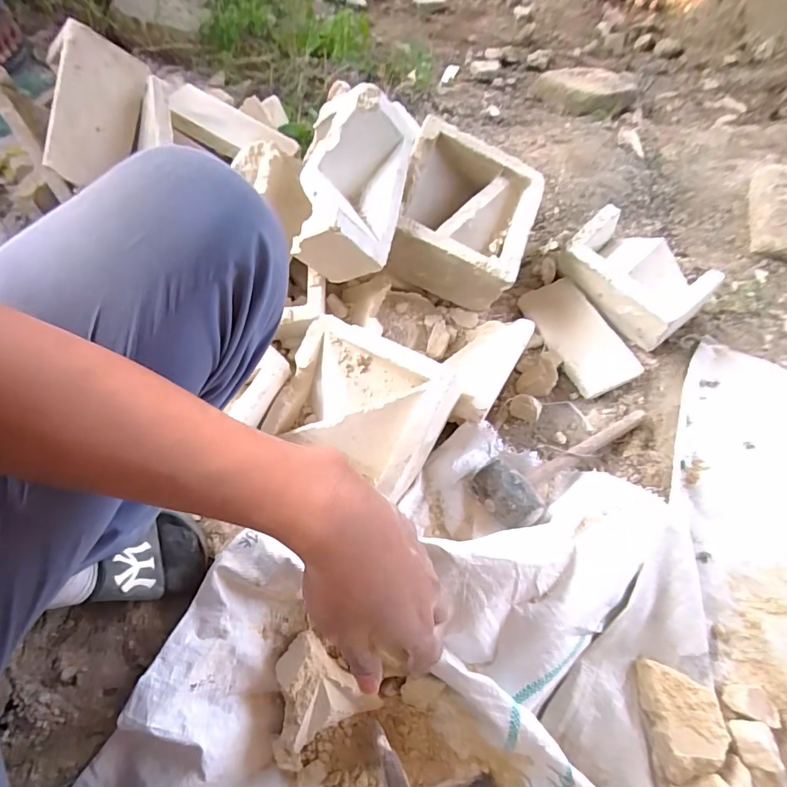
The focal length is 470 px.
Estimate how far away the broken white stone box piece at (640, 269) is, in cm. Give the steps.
Edges: (590, 219), (691, 319)
Real size ≈ 22.4 cm
Size in pixels = √((691 - 590)² + (319 - 219)²) = 142 px
Distance from the camera = focal length × real size / size in pixels = 470 × 22.4 / 142 = 74.1 cm
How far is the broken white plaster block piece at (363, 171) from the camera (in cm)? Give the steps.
Edges: (374, 84), (328, 281)
Real size ≈ 26.1 cm
Size in pixels = √((374 - 328)² + (281 - 84)²) = 202 px
Distance from the camera = focal length × real size / size in pixels = 470 × 26.1 / 202 = 60.7 cm
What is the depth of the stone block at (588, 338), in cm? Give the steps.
Edges: (542, 286), (617, 388)
Real size ≈ 20.3 cm
Size in pixels = √((617 - 542)² + (388 - 286)²) = 127 px
Distance from the camera = focal length × real size / size in pixels = 470 × 20.3 / 127 = 75.1 cm
